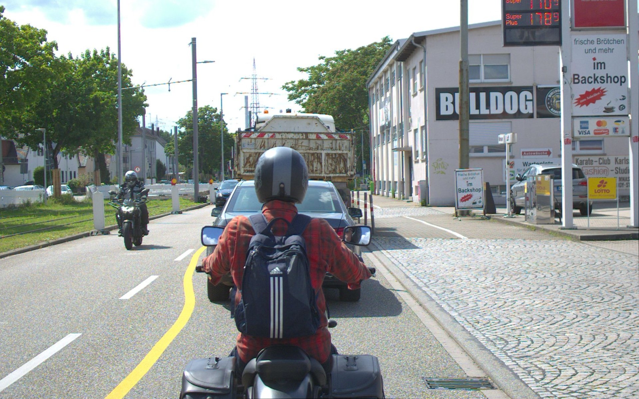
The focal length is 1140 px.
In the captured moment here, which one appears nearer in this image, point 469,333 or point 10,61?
point 469,333

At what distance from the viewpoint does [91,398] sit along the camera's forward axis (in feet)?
25.9

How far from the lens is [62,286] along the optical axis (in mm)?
15894

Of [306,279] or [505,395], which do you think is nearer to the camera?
[306,279]

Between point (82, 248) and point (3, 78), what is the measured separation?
34.4 metres

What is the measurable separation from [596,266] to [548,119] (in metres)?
33.3

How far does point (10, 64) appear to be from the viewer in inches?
2241

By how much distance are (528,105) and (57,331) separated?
132ft

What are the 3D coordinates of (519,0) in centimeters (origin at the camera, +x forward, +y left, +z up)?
(2541, -451, 432)

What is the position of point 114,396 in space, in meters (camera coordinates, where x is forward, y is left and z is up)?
(7.97, 1.41, -1.40)

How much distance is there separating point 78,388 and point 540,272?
9733 millimetres

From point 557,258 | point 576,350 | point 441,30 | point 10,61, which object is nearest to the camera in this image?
point 576,350

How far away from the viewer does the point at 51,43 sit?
2329 inches

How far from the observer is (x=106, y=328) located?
1149 centimetres

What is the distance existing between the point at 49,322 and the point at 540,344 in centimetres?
521

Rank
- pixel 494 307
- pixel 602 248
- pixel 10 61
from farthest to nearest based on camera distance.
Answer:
pixel 10 61, pixel 602 248, pixel 494 307

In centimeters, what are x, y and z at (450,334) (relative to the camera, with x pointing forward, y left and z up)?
(1129, -132, -137)

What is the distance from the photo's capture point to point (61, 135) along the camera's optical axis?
74.3 m

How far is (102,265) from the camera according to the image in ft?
64.1

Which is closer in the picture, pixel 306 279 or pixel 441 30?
pixel 306 279

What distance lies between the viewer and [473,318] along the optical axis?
39.5ft

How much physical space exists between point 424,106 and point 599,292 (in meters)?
41.6

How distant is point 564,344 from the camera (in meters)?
10.1
